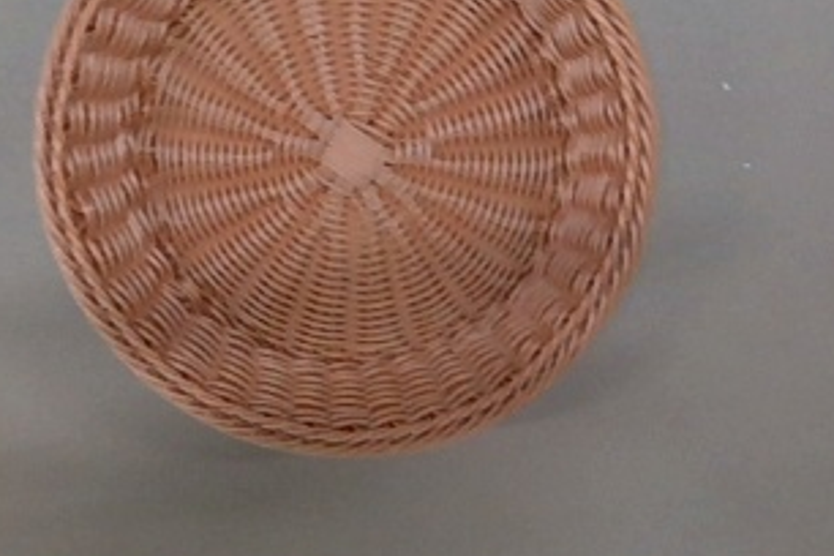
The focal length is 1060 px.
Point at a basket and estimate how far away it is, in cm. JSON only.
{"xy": [352, 126], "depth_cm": 54.3}
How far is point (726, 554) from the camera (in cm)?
59.8
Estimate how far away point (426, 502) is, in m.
0.594
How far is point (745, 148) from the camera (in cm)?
55.3
